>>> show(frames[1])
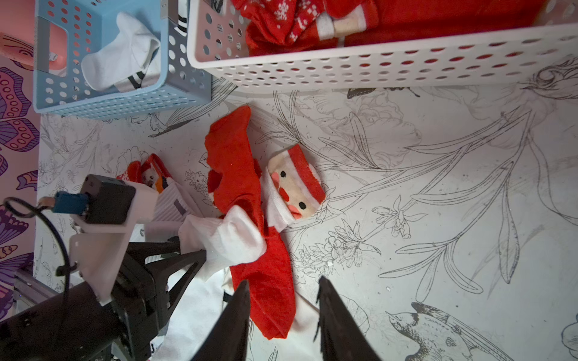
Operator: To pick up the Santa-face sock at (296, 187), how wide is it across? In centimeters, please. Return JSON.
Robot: {"result_cm": 6.5}
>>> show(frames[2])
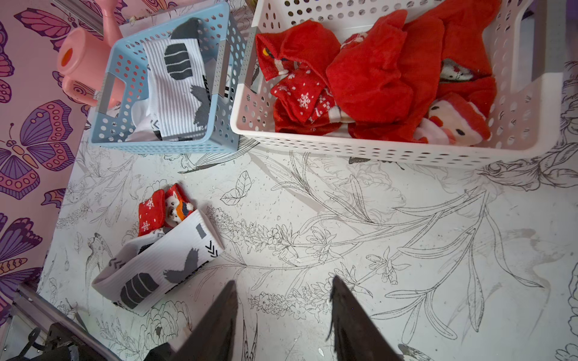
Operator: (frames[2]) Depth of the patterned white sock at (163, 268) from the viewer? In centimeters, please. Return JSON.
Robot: {"result_cm": 33.5}
